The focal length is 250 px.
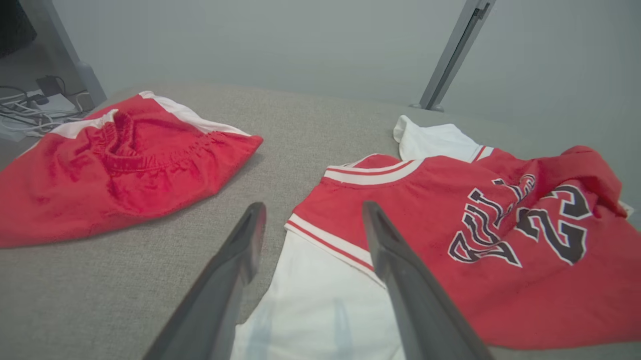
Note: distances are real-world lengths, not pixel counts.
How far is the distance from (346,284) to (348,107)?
0.302 meters

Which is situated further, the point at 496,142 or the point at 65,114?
the point at 65,114

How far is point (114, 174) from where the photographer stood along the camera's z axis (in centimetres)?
23.1

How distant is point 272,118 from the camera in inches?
13.66

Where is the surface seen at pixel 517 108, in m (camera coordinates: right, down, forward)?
(0.593, -0.245, 0.722)

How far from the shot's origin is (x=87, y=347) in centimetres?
15.7

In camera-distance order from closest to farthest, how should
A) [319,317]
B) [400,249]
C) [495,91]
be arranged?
[400,249]
[319,317]
[495,91]

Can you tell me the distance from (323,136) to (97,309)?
0.278 metres

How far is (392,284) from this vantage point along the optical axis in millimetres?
74

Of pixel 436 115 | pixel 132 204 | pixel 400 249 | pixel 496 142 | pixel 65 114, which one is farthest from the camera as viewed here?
pixel 65 114

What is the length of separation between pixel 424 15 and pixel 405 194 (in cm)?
53.5

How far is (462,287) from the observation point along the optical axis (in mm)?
195

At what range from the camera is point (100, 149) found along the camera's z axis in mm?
258

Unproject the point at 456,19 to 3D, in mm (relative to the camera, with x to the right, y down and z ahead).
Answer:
(316, -397, 558)

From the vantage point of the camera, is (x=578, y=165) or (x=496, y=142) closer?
(x=578, y=165)

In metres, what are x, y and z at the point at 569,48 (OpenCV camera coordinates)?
(0.634, -0.361, 0.589)

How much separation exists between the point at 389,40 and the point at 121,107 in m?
0.575

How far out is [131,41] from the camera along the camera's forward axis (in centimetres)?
60.3

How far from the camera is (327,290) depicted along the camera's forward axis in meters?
0.193

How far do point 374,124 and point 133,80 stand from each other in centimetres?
72.1

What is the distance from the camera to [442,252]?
0.214m

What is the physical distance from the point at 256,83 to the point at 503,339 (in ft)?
2.365
